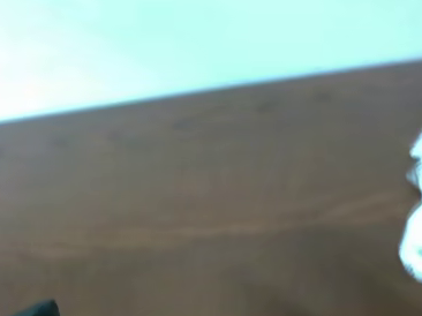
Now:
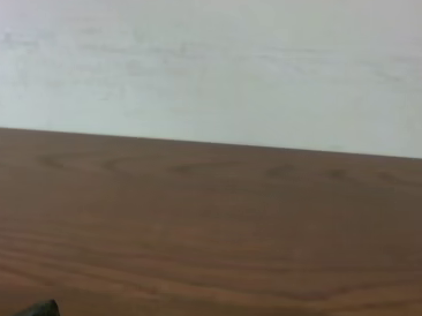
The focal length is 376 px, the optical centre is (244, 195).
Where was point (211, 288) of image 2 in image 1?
[224, 225]
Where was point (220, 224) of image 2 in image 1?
[222, 168]
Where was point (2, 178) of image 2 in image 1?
[26, 168]
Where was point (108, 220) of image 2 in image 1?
[127, 186]
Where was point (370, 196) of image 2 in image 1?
[353, 112]
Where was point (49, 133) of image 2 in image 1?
[51, 115]
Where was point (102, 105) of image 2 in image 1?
[90, 79]
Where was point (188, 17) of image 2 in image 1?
out of view
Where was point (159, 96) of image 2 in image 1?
[141, 58]
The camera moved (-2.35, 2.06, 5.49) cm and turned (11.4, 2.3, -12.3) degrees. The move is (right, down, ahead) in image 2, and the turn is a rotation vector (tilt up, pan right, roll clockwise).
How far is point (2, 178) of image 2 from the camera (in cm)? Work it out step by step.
Same point in image 1: (26, 168)
Lens distortion: small
Without the rotation = (26, 168) rotated by (-11.4, -2.3, 12.3) degrees = (10, 194)
Disparity in y = 194 - 178 = 16 px
Pixels from centre = 194 - 195 = -1 px
Depth = (focal length × move down - pixels from centre × move ahead) / disparity = (376 × 2.06 - (-1) × 5.49) / 16 = (774.56 - (-5.49)) / 16 = 780.05 / 16 = 48.8 cm
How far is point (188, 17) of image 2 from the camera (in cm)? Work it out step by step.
Same point in image 1: out of view, so can't triangulate
Depth by eye ≈ 53.3 cm
